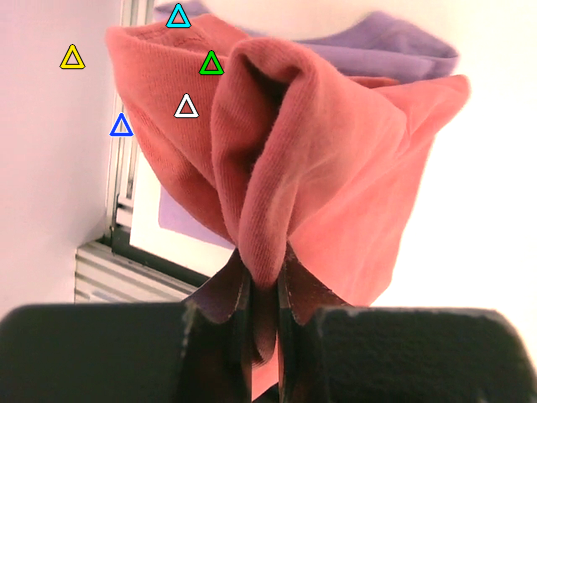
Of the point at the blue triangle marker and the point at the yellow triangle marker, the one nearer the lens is the point at the yellow triangle marker.
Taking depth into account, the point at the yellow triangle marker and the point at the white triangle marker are 31.7 cm apart.
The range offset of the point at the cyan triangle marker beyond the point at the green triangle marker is 21.0 cm.
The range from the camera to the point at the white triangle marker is 10.8 cm.
